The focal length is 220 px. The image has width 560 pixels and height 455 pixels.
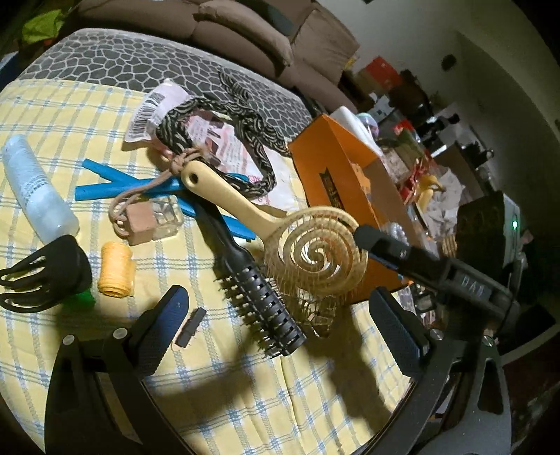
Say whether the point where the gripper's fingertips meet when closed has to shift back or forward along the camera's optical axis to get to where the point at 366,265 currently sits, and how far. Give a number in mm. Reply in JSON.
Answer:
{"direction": "forward", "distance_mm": 34}

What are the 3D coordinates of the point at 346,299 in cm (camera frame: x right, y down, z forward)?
(9.2, 10.0, 27.0)

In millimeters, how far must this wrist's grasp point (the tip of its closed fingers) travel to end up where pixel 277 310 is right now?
59

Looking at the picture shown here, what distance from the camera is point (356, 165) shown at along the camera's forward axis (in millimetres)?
444

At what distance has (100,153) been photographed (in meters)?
0.150

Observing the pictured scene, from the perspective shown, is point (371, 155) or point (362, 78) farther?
point (362, 78)

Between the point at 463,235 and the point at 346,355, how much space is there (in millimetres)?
207

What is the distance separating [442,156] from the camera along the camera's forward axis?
4.975 ft

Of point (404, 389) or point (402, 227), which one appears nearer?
point (404, 389)

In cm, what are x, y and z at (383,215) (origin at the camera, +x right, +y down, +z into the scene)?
(25.0, -2.3, 46.9)

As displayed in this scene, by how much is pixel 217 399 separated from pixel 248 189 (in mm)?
209

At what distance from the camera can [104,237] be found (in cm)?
13.0

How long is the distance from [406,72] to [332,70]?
141.4cm

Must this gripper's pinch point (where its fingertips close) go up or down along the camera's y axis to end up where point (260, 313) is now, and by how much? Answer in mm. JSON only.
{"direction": "down", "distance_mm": 38}

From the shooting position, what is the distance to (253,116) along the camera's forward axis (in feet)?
0.943

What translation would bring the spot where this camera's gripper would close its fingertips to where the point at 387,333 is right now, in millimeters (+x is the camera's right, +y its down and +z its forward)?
(51, 15, -48)

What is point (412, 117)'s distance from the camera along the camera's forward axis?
7.244ft

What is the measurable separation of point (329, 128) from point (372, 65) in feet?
7.482

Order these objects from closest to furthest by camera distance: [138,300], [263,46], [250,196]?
1. [138,300]
2. [250,196]
3. [263,46]

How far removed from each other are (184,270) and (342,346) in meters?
0.216

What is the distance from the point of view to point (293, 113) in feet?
1.648

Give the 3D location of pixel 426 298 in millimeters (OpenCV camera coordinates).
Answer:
(425, 208, 486)

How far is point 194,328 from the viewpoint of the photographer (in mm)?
139

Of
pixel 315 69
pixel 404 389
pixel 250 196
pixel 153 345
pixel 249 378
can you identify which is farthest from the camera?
pixel 315 69

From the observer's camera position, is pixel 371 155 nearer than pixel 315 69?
Yes

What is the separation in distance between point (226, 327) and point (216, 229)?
0.287 ft

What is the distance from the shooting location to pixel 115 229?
0.447ft
